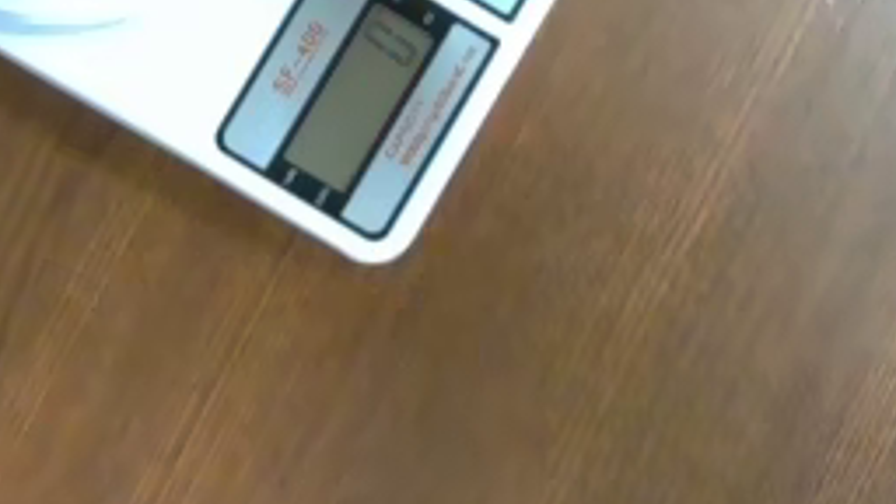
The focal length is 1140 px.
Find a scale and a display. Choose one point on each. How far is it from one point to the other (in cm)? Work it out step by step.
Scale: at (292, 33), depth ≈ 32.1 cm
Display: at (386, 50), depth ≈ 32.3 cm
Offset across the image ≈ 2.7 cm
Depth offset = 32.3 - 32.1 = 0.2 cm
Distance = √(offset across the image² + depth offset²) = √(2.7² + 0.2²) = 2.7 cm
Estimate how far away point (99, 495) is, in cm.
33.6
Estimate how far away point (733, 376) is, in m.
0.329
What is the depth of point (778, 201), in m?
0.332
